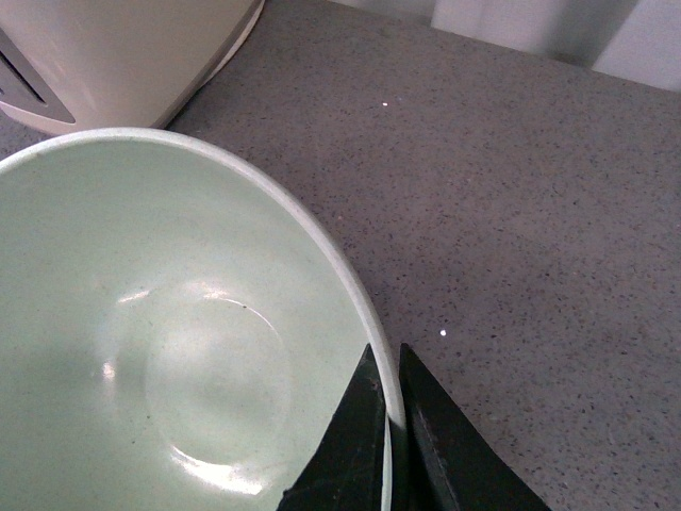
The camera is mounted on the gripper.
When you look at this picture and think about how far things are from the camera, which would you say is nearer, pixel (551, 360) or pixel (614, 192)? Answer in JSON.
Answer: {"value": "pixel (551, 360)"}
How far away does pixel (172, 200) sit from the point where this was shot? [centimeters] Answer in JSON.
Answer: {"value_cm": 11.6}
what depth is pixel (457, 67) at
[centimeters] Answer in JSON.
Answer: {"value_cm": 37.5}
Pixel (156, 124) is how far from the camera? [centimeters] Answer in JSON.
Answer: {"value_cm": 32.8}
How far from the camera would you say pixel (51, 76) is? [centimeters] Answer in JSON.
Answer: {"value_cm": 26.0}
Tell me the distance from the viewpoint to pixel (46, 166). [centimeters] Answer in JSON.
Answer: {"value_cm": 9.7}
Now find how far pixel (614, 192) is from pixel (551, 360). [centimeters] Answer in JSON.
Answer: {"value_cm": 14.4}
